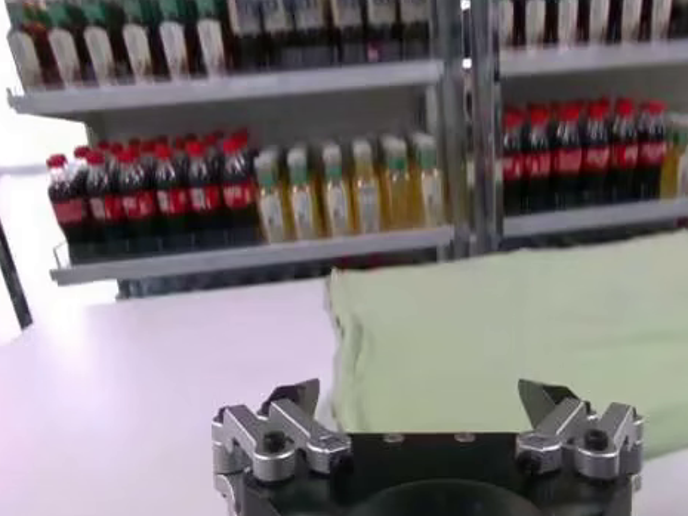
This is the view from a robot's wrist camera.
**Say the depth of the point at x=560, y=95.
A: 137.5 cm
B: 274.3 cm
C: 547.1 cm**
A

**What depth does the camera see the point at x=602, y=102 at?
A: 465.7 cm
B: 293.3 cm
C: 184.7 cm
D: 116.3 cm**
D

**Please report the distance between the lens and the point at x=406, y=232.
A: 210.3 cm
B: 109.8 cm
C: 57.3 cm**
B

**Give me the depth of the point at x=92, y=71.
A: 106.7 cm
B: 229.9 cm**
A

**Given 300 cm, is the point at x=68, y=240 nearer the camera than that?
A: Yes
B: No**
A

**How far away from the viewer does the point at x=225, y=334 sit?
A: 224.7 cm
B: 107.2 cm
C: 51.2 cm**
C

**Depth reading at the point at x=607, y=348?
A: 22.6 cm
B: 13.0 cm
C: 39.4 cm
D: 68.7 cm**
C

